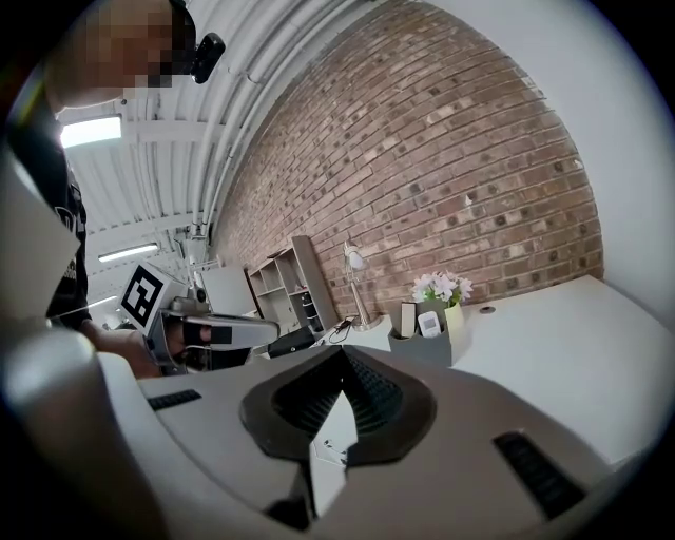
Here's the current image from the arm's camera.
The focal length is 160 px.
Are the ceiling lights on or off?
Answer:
They're on.
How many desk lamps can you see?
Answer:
One
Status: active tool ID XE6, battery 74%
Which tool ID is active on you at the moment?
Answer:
XE6
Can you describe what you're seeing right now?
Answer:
I see a white desk against a brick wall with a lamp, a grey organiser, pink and white flowers and a shelf unit, while a person at the left holds a device with a black and white square marker.
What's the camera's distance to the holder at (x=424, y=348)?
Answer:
Approximately 359 mm.
